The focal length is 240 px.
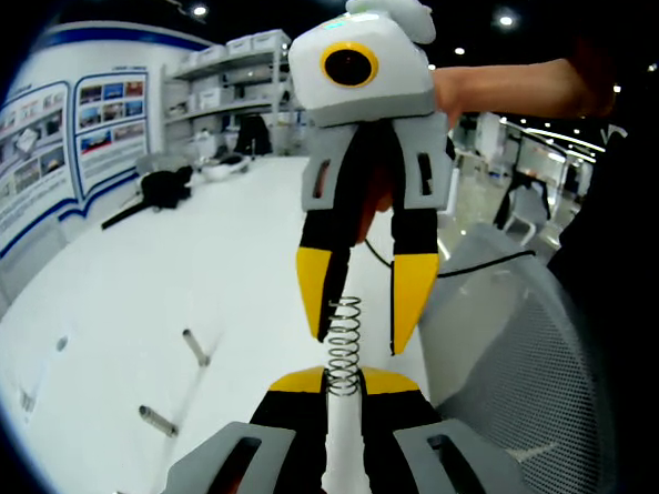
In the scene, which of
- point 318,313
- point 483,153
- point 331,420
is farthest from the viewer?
point 483,153

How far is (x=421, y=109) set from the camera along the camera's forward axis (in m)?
0.104

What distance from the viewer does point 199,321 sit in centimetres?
29.1

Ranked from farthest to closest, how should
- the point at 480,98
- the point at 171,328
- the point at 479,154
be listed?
the point at 479,154, the point at 171,328, the point at 480,98

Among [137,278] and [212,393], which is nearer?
[212,393]

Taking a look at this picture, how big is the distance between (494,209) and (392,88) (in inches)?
158.08

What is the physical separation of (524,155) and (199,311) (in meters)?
7.005

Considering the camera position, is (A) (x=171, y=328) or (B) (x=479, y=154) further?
(B) (x=479, y=154)

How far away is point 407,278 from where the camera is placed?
0.098 metres

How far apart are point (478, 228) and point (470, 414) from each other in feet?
0.765

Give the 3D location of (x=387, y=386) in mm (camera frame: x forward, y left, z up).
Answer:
(81, -23, -56)

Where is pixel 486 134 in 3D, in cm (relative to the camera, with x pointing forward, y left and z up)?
(444.2, -387.9, 286.9)

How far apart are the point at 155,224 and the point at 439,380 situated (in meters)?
0.793

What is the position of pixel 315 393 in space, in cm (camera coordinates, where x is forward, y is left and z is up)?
(7.7, 0.6, -5.5)

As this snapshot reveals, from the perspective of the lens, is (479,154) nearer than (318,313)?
No

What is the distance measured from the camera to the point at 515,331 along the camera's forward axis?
0.585ft

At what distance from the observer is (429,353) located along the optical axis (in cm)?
26.7

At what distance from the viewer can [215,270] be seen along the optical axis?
1.315 ft

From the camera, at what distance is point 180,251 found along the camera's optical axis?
0.454 metres

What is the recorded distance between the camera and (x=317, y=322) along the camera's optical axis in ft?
0.377

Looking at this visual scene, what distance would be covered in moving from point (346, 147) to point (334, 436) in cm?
24.1

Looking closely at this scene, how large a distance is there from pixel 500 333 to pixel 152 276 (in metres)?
0.569

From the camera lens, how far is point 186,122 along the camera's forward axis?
2.288 meters
